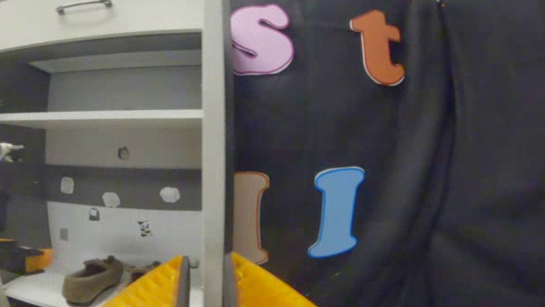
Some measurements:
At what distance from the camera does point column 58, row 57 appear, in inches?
It's roughly 17.9 in from the lens.
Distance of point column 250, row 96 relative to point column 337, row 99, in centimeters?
Just about 23.3 cm.
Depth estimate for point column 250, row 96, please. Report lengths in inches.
About 27.7 in.
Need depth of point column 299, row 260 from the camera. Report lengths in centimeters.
Somewhere near 74.9 cm.
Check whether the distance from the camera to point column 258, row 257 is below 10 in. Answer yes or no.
No
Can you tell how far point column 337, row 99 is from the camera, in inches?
That's 29.5 in.
